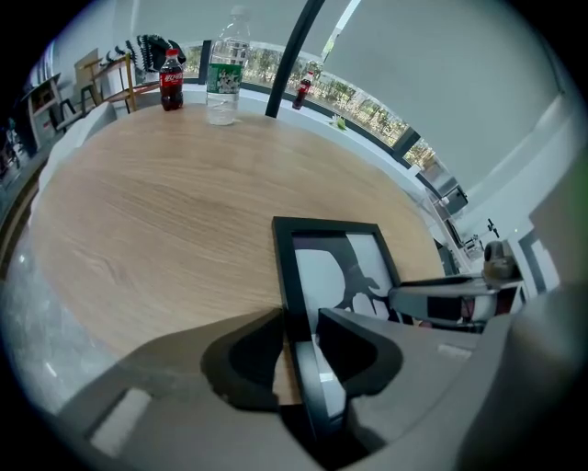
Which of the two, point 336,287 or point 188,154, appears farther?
point 188,154

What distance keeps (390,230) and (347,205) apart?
97 mm

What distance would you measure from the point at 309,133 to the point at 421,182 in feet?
4.458

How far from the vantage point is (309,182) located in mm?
197

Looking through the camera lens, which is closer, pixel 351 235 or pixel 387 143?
pixel 351 235

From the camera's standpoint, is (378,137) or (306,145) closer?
(306,145)

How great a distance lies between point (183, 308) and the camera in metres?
0.080

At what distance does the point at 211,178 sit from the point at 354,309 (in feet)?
0.698

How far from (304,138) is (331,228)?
262 mm

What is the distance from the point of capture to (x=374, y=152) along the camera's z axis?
0.737 m

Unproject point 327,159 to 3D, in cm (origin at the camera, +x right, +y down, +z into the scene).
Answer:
(6.1, -16.6, 26.0)

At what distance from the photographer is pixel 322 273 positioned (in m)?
0.125

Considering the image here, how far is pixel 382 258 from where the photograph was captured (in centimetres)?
15.9

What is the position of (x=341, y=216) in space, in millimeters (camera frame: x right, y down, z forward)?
(60, -32, 186)

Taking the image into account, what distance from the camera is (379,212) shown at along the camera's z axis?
0.767 feet

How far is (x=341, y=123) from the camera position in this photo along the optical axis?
0.713 m

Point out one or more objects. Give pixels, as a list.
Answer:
- clear water bottle [223,77]
- cola bottle [171,79]

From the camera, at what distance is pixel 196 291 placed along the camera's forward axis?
0.292ft
